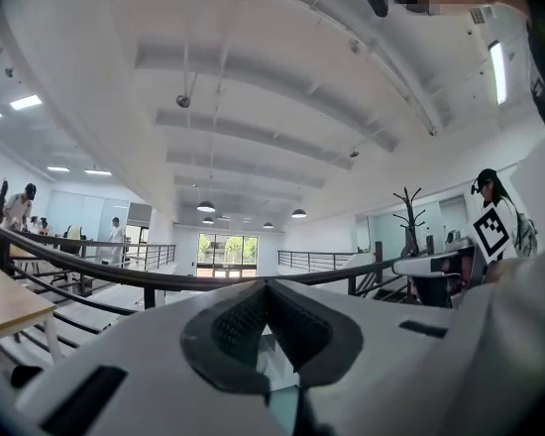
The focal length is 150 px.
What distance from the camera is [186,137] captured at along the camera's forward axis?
3.074 metres

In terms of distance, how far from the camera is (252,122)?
2.980m

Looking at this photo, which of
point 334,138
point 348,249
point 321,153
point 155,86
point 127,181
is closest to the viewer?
point 155,86

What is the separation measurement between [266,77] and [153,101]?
2291 millimetres

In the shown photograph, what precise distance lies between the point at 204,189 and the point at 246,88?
13.443 feet

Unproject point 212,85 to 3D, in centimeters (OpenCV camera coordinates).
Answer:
(-100.2, -226.0, 189.7)

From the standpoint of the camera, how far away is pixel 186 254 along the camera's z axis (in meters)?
5.631

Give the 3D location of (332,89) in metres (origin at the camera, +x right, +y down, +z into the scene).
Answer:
(1.110, -2.263, 2.057)

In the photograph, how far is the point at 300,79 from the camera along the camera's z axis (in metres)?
1.915

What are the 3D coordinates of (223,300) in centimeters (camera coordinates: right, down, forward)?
(-2.7, 4.7, 7.6)

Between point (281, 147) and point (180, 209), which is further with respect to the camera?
point (180, 209)

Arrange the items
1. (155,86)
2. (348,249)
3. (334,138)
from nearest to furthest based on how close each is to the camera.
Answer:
(155,86), (334,138), (348,249)

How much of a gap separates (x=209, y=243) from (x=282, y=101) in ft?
18.593

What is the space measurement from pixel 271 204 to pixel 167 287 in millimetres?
6245

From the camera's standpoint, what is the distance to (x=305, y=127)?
311.2 centimetres

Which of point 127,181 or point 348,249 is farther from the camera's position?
point 348,249

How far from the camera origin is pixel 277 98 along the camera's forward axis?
2.328m

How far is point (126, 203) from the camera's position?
11.836 feet

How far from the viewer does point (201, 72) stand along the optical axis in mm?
1498

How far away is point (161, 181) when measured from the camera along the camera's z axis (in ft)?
11.911

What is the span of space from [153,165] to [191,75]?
2459 mm

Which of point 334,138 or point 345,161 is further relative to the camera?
point 345,161

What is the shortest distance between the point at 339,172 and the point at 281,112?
3185mm
